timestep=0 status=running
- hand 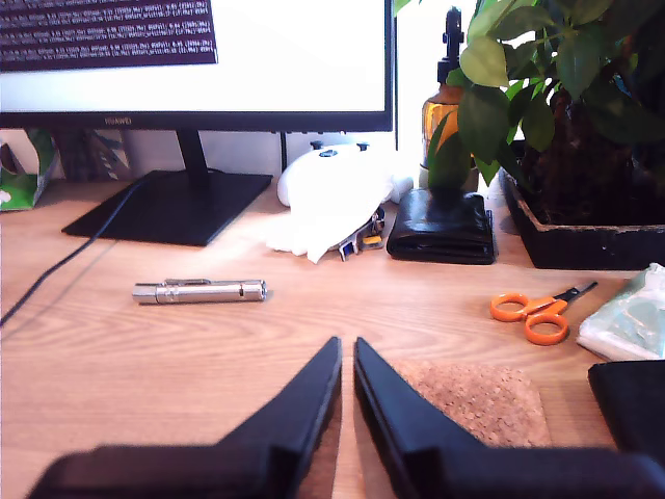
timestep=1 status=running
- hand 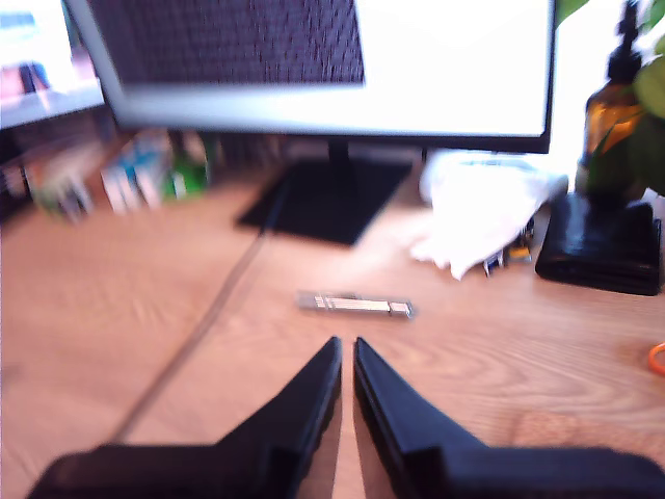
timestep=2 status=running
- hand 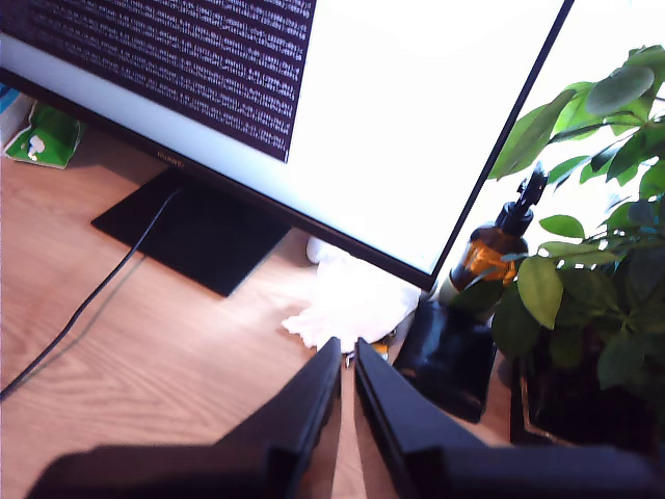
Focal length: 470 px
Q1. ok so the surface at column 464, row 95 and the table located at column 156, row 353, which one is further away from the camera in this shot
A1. table located at column 156, row 353

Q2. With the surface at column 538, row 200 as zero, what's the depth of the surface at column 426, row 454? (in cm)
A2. -37.7

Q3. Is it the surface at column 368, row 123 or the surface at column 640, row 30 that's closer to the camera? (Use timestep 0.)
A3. surface at column 640, row 30

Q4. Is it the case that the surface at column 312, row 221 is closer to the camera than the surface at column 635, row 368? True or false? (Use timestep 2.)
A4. False.

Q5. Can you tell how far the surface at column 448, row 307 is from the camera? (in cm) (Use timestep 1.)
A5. 42.5

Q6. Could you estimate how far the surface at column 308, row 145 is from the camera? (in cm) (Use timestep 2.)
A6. 38.6

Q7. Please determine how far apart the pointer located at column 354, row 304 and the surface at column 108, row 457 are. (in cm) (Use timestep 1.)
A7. 39.2

